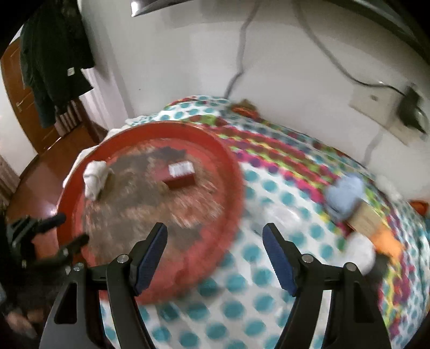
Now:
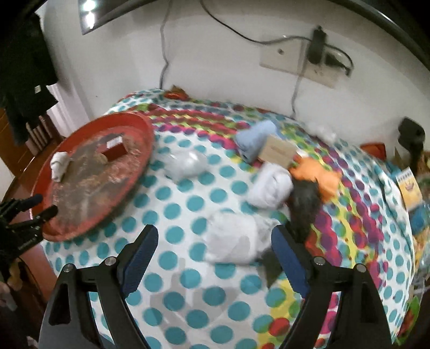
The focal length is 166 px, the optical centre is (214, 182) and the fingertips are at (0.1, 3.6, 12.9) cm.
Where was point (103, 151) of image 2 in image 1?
[166, 179]
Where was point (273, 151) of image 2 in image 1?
[365, 222]
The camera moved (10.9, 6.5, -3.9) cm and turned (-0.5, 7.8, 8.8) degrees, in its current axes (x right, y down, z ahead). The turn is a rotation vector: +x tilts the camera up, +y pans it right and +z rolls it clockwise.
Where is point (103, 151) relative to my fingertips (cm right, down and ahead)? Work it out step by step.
Same point in image 1: (166, 179)
Lens distortion: too large to triangulate
Depth by eye ≈ 25.8 cm
Right of the camera ≈ -20.8 cm
Down from the camera ≈ -5.8 cm
Offset = (right, down, depth) − fingertips = (-20.8, -5.8, 25.8) − (0.1, 3.6, 12.9) = (-20.9, -9.4, 12.9) cm
Between the fingers? no
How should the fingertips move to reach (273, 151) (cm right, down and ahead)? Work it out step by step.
Same point in image 1: (365, 222)
Lens distortion: too large to triangulate
Depth by eye ≈ 21.8 cm
Right of the camera ≈ 8.2 cm
Down from the camera ≈ -4.2 cm
Offset = (right, down, depth) − fingertips = (8.2, -4.2, 21.8) − (0.1, 3.6, 12.9) = (8.1, -7.8, 8.9) cm
Between the fingers? no
